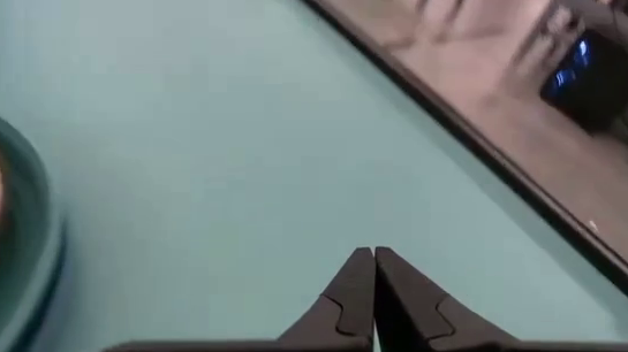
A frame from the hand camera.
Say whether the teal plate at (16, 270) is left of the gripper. yes
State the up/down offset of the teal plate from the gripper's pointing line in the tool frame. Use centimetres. down 2.8 cm
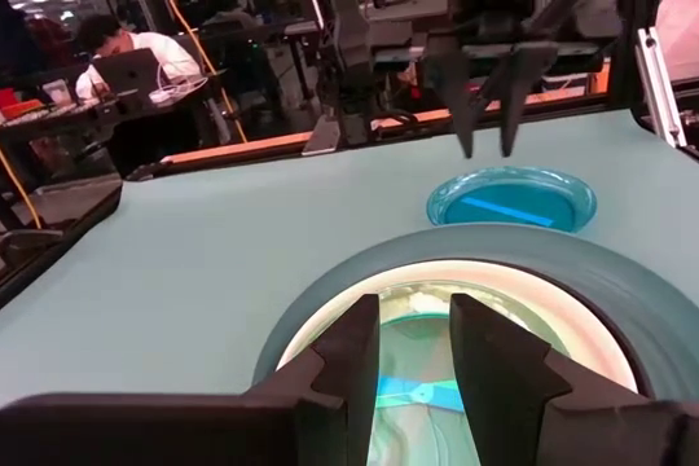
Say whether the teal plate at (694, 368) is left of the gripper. no
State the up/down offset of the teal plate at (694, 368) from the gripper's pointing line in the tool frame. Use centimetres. down 8.4 cm
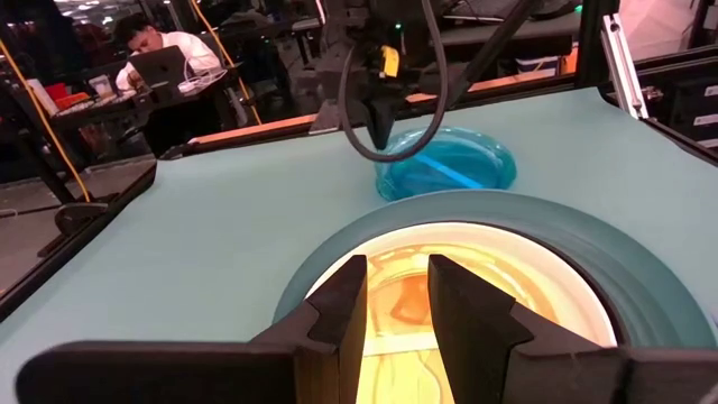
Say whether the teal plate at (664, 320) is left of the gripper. no
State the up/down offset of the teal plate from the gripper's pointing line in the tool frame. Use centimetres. down 7.9 cm
